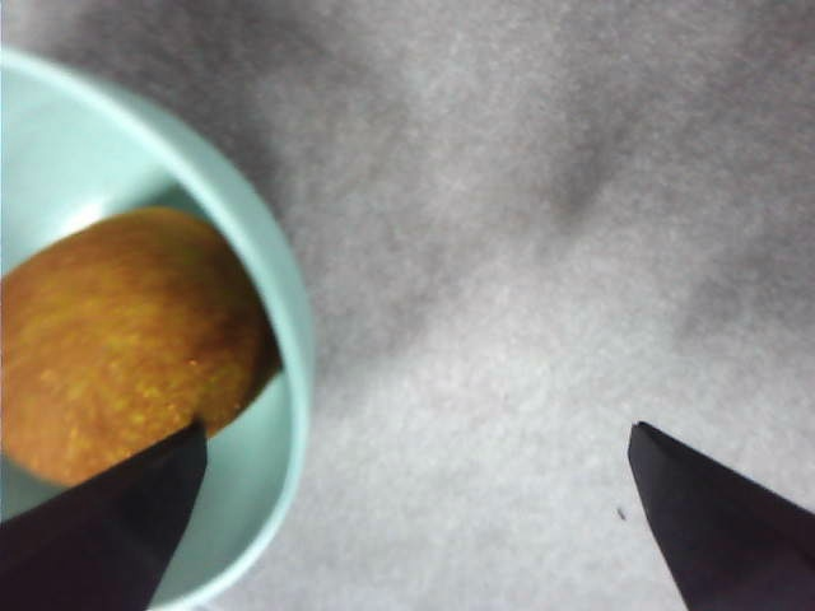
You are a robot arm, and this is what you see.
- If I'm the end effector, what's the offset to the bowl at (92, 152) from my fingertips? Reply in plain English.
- 8.1cm left, 5.6cm up and 4.2cm forward in the hand's frame.
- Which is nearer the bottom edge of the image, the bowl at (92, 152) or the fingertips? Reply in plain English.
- The fingertips are nearer the bottom of the image than the bowl at (92, 152).
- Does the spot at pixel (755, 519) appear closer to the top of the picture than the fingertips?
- No.
